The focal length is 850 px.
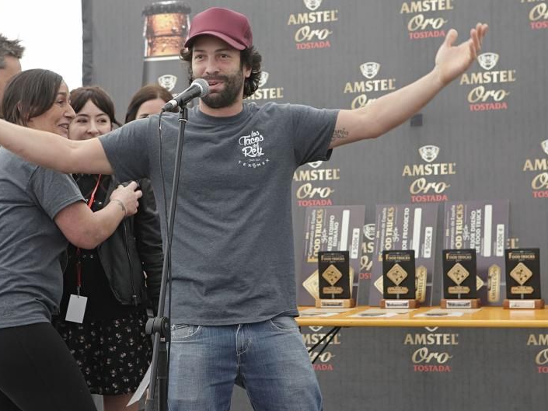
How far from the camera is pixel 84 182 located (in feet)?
9.71

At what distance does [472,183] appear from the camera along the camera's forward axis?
3.82 metres

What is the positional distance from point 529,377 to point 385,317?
0.99m

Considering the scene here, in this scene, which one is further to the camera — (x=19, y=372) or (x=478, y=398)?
(x=478, y=398)

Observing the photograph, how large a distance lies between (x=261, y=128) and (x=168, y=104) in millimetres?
330

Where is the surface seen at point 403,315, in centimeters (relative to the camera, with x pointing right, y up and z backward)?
(49, -42, -326)

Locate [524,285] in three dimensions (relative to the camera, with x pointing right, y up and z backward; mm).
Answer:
(957, -307, -3303)

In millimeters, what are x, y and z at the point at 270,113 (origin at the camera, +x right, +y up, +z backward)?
(-10, 230, -2148)

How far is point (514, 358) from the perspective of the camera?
12.4 ft

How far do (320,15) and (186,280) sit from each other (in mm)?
2348

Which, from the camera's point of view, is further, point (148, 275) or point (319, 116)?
point (148, 275)

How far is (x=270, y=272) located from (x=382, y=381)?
206cm

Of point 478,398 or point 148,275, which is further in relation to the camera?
point 478,398

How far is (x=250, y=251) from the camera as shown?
2.02 metres

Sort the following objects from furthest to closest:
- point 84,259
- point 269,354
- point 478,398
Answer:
point 478,398
point 84,259
point 269,354

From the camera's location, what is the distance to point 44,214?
2237 mm

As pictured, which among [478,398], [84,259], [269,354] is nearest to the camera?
[269,354]

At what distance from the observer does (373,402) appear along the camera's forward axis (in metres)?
3.94

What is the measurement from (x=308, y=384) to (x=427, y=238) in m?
1.71

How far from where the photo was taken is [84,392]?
217 cm

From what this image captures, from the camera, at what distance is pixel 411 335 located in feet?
12.9

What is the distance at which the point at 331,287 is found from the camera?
3.53 metres

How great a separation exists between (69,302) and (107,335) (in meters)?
0.19
